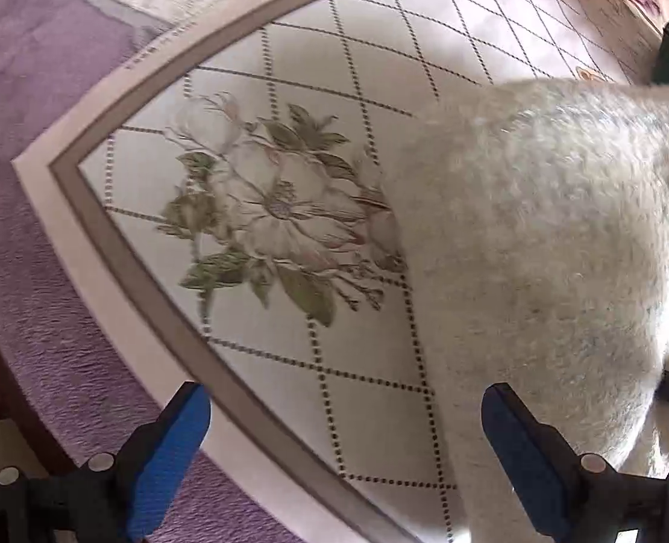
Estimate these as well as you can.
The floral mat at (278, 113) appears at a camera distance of 208 millimeters.
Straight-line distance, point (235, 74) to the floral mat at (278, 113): 44 millimeters.
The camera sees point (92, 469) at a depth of 63 millimeters.
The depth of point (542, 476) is 66 millimeters.
